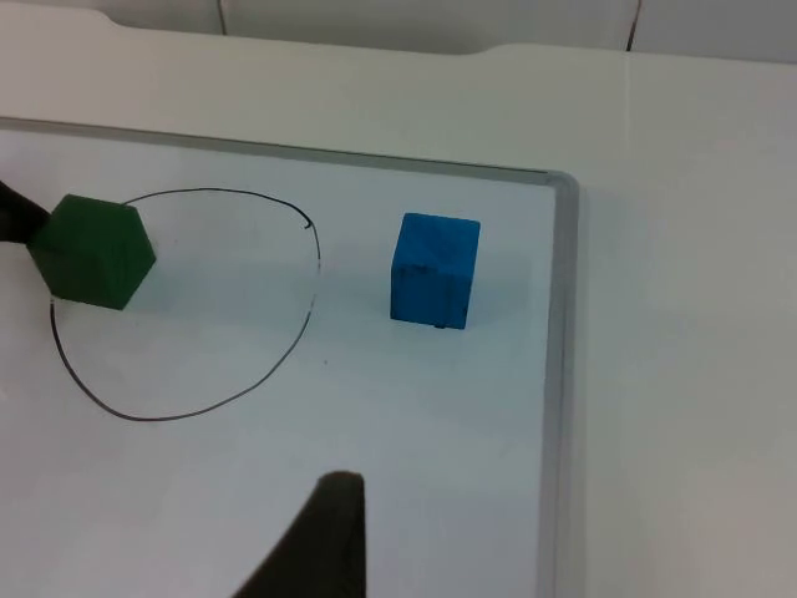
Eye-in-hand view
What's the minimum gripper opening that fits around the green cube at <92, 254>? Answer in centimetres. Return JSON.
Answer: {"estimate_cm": 8}
